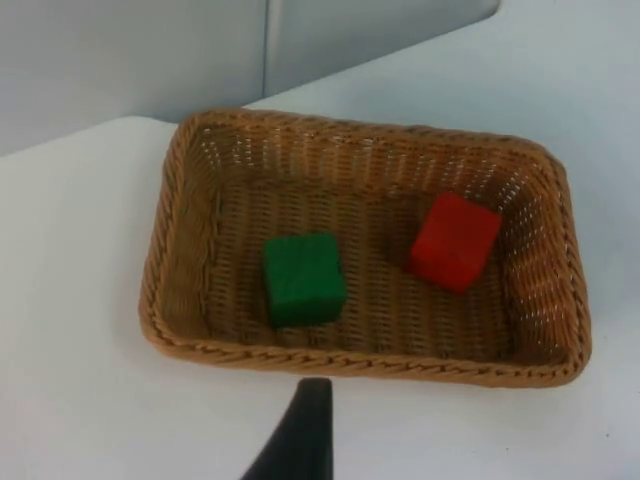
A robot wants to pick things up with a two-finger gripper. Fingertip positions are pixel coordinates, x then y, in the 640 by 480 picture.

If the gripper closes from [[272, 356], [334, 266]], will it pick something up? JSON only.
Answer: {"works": false, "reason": "finger_hits_object"}

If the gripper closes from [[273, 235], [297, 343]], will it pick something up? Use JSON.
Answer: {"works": true}

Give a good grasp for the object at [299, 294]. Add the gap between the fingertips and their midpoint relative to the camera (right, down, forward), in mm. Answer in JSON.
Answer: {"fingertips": [[249, 291], [349, 280]], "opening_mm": 71, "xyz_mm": [-17, 24, 432]}

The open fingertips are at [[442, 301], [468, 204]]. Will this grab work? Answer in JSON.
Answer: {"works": true}

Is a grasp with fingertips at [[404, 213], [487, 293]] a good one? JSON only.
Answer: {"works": true}

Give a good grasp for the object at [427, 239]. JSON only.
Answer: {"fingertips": [[404, 226], [491, 269]]}

